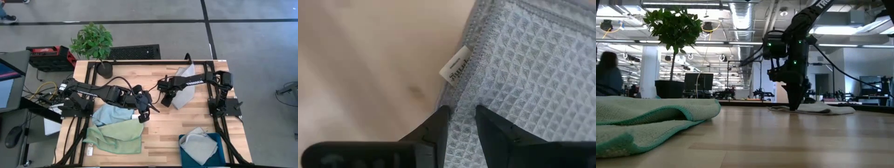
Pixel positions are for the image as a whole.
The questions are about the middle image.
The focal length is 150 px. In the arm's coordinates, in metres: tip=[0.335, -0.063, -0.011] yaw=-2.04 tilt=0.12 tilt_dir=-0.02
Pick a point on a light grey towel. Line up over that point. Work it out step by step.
Light grey towel: at (531, 70)
Where the gripper would land: (461, 110)
Offset right in the picture ≈ 0.045 m
Offset up in the picture ≈ 0.030 m
Picture right, in the arm's axes = (cos(yaw), sin(yaw)) = (cos(-2.04), sin(-2.04)) = (-0.452, -0.892)
Picture up, in the arm's axes = (-sin(yaw), cos(yaw)) = (0.892, -0.452)
Move = offset right · picture right + offset up · picture up = 0.045 · (-0.452, -0.892) + 0.030 · (0.892, -0.452) = (0.006, -0.054) m
New position = tip + move = (0.335, -0.063) + (0.006, -0.054) = (0.341, -0.117) m
Length of the move = √(0.006² + (-0.054)²) = 0.054 m
Lined up before moving (within 0.02 m)? 0.054 ≥ 0.02, so no
